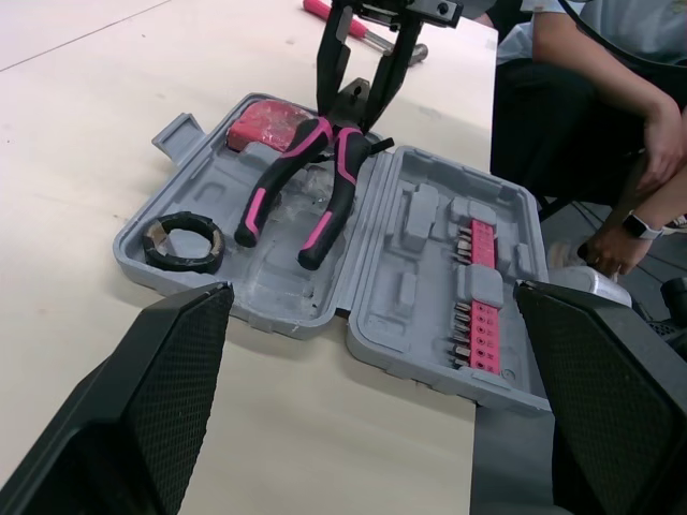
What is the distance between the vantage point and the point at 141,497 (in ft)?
0.208

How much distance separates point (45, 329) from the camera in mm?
197

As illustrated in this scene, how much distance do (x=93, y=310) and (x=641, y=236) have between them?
3.011 feet

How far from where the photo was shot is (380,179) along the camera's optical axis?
12.18 inches

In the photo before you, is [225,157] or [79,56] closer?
[225,157]

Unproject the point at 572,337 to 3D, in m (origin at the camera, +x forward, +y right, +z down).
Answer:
(0.078, 0.043, 0.014)

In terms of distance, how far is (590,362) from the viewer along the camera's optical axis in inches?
2.84

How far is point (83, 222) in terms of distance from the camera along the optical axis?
242 millimetres

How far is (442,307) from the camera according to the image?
253mm

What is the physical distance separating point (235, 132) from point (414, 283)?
6.57 inches

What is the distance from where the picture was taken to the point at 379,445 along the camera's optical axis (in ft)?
0.647

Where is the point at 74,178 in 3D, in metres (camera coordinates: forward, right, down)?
(0.264, -0.169, -0.052)

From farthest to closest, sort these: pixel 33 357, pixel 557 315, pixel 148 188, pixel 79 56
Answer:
pixel 79 56 > pixel 148 188 > pixel 33 357 > pixel 557 315

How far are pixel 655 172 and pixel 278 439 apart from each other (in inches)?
35.77

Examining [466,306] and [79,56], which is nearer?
[466,306]

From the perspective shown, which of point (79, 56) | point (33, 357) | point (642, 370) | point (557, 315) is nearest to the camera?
point (642, 370)

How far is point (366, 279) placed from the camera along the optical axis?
0.792 ft

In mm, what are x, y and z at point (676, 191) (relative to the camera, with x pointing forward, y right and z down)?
(742, 603, -125)

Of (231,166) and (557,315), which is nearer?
(557,315)

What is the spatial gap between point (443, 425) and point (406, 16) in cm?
23.5

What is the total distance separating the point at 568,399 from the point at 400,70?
0.797 ft

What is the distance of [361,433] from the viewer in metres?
0.199

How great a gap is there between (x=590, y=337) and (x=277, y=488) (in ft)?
0.494
